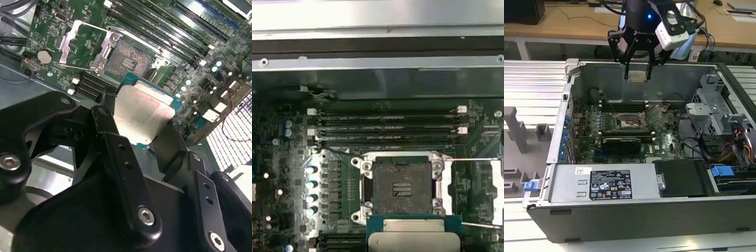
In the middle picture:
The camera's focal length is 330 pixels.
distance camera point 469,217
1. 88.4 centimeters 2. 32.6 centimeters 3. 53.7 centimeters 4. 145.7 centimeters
2
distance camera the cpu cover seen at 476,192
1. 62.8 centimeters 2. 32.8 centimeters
2
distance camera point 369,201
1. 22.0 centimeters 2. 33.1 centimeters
2
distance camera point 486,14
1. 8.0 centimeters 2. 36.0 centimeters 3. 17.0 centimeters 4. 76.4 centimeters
2
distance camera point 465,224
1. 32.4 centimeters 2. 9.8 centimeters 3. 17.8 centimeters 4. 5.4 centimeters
1
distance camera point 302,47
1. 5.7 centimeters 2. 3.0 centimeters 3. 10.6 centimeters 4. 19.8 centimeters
4
